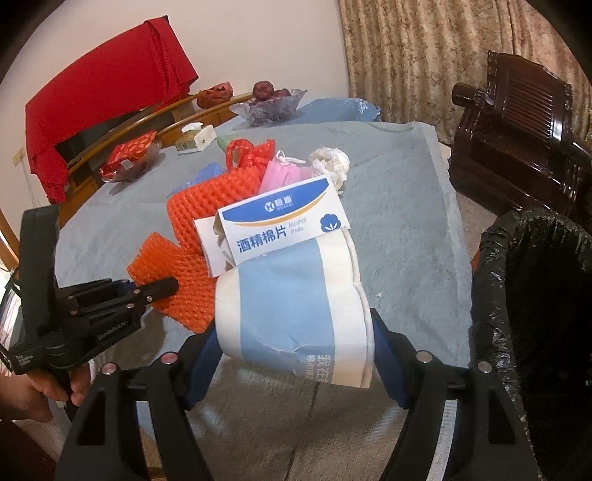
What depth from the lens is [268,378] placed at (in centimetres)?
13.6

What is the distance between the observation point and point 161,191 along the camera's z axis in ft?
1.399

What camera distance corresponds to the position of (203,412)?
12.0cm

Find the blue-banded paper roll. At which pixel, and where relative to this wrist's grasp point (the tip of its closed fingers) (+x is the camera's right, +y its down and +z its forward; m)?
(296, 303), offset (-0.001, -0.013, -0.027)

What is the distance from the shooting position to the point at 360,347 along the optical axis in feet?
0.297

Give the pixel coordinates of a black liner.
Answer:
(537,289)

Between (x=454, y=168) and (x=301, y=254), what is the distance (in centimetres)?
132.4

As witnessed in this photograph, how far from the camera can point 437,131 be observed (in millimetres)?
1576

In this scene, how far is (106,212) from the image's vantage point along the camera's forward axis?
0.461 metres

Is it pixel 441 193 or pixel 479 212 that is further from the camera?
pixel 479 212

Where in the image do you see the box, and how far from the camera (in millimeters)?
(285,226), 182 millimeters

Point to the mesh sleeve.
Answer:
[174,274]

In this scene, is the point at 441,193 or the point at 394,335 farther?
the point at 441,193

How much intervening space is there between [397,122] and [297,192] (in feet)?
7.642

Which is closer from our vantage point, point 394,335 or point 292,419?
point 394,335

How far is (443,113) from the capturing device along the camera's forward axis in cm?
141.4

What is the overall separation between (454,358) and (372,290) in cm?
8.3

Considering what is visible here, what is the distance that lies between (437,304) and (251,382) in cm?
14.2

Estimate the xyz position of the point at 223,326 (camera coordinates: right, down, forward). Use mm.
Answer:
(-33, 34, 95)

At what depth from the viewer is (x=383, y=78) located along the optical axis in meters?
1.632

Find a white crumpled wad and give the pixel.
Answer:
[329,163]

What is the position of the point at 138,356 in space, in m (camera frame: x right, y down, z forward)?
(-0.147, 0.098, 0.158)
